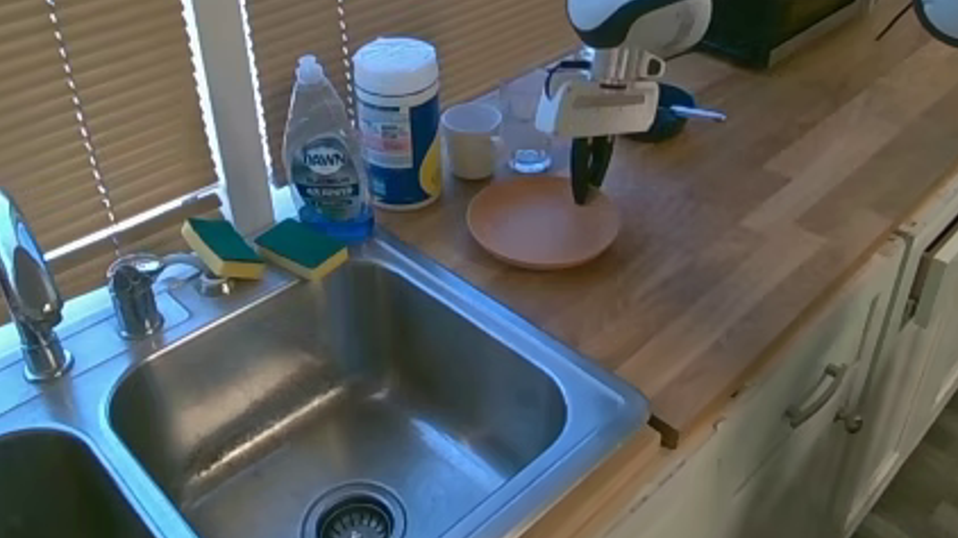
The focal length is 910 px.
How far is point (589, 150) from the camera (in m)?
1.181
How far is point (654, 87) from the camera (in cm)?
121.2
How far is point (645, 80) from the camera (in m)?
1.189
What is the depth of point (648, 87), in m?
1.208
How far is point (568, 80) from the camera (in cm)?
111.2
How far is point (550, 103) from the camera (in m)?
1.117
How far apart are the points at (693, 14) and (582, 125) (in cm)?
20.0
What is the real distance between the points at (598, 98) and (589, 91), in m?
0.024
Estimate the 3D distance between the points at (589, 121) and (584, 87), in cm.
4.8
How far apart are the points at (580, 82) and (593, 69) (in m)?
0.028
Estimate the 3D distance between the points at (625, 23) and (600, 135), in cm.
24.6
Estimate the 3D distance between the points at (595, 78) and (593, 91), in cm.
1.7
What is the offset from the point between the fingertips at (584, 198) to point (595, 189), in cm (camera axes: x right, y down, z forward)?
1.4, -1.2, -0.6
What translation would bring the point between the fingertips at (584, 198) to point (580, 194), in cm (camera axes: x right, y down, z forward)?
-0.8, -0.7, -1.9
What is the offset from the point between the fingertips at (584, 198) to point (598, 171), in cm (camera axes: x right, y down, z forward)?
1.7, -3.7, -1.2
